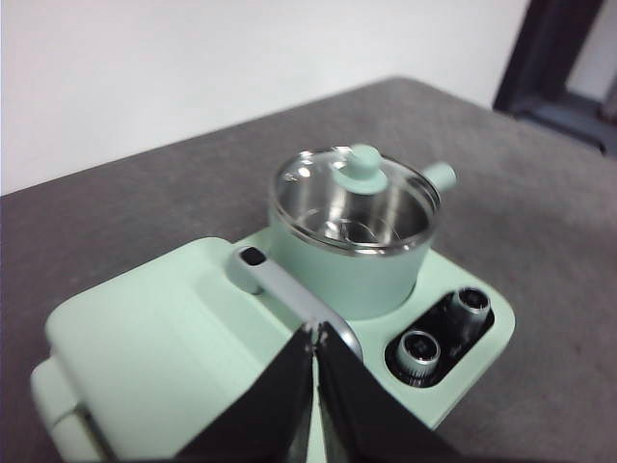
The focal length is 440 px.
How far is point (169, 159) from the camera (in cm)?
68.3
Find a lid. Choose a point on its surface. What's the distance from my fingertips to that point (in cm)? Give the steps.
Where the fingertips would meet: pixel (319, 337), depth ≈ 12.3 cm
Lid: pixel (348, 200), depth ≈ 46.9 cm
Forward = object depth − fingertip depth = 46.9 − 12.3 = 34.6 cm
Right of the fingertips ≈ 3.4 cm
Down from the fingertips ≈ -6.4 cm
Straight-line distance = √(forward² + right² + down²) = √(34.6² + 3.4² + (-6.4)²) = 35.4 cm
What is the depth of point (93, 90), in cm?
59.2
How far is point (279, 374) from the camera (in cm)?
9.1
